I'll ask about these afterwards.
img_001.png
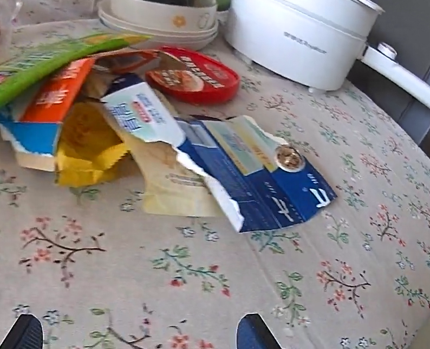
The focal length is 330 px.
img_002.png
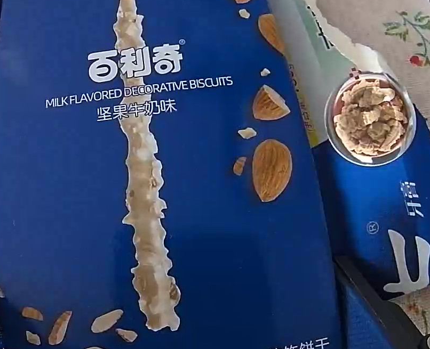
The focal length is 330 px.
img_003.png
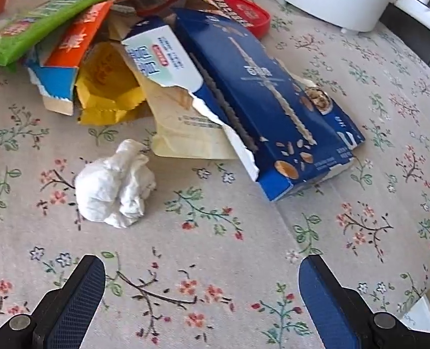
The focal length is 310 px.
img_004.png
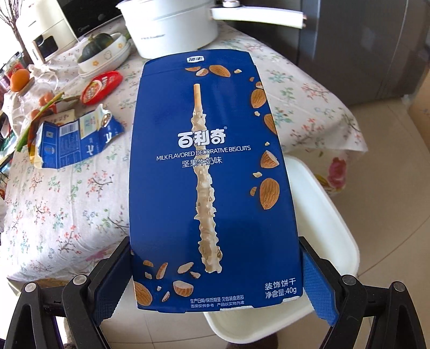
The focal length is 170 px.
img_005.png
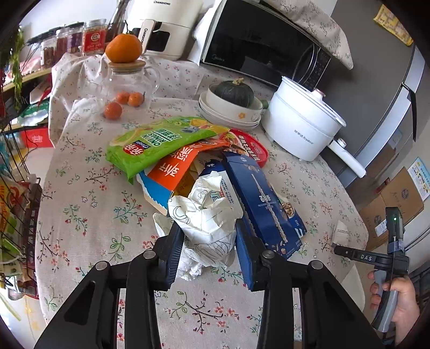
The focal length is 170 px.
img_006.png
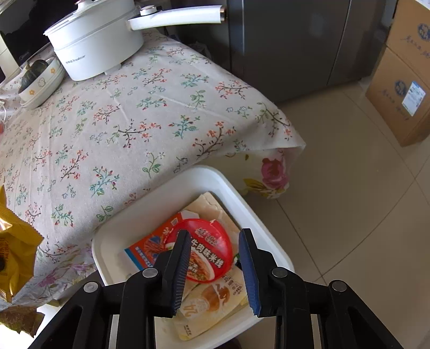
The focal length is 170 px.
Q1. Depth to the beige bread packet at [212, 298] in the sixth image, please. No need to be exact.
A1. 27 cm

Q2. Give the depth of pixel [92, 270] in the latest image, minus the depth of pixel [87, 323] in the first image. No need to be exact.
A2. 14 cm

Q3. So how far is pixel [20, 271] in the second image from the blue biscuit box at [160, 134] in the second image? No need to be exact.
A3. 5 cm

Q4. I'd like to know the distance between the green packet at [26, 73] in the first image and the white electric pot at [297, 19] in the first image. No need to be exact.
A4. 35 cm

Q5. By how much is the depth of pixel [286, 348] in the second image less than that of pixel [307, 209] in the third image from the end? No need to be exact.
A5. 21 cm

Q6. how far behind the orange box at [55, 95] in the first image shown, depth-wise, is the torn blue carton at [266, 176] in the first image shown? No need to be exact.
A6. 9 cm

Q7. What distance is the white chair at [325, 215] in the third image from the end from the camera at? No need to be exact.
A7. 25 cm

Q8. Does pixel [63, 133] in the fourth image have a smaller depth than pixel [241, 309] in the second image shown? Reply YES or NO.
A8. NO

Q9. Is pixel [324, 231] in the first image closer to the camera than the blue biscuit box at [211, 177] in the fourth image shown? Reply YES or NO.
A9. NO

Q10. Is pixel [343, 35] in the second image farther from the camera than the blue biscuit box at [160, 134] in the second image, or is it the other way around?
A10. pixel [343, 35] in the second image

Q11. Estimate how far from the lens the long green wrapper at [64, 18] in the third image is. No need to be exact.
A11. 18 cm

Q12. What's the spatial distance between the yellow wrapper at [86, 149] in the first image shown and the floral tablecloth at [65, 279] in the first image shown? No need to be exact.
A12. 9 cm

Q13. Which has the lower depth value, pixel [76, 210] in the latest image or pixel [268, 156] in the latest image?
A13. pixel [76, 210] in the latest image

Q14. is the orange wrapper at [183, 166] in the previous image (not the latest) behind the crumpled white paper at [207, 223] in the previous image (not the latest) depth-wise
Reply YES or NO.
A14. YES

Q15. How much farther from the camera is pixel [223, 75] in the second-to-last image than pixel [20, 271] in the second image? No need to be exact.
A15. 37 cm

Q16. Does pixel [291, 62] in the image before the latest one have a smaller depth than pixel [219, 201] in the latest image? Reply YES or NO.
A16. NO

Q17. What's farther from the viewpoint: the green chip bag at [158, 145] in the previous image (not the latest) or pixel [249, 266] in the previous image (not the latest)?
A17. the green chip bag at [158, 145] in the previous image (not the latest)

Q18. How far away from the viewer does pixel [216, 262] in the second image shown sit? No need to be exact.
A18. 9 cm

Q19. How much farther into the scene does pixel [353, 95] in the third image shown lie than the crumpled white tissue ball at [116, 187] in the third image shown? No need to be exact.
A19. 15 cm

